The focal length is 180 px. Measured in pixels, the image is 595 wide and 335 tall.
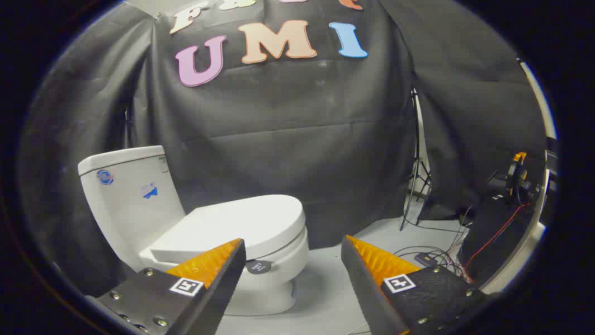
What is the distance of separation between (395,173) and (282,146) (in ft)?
2.031

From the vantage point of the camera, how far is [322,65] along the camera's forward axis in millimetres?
760

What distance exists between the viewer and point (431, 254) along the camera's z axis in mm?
556

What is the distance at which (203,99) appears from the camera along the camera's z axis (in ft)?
2.502

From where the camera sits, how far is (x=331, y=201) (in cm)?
87.8

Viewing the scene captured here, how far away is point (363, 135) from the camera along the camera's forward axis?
0.810 metres

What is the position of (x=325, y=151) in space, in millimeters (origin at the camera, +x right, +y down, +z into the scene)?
(128, -82, 820)

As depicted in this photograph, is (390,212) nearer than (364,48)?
No

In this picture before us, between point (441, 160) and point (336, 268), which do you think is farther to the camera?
point (441, 160)

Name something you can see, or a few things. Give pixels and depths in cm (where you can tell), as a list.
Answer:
- floor [319,294]: 54.3 cm
- white toilet [155,215]
- toilet lid [237,225]

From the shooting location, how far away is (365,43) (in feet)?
2.365

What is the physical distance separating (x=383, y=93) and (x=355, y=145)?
1.132 ft

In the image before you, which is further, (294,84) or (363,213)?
(363,213)

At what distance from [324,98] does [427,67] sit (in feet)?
2.271

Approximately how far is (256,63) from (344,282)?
1.190 metres

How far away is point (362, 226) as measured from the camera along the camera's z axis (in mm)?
959

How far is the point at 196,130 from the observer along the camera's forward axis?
30.87 inches

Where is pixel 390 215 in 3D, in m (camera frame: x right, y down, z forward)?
(0.580, 0.334, 1.002)
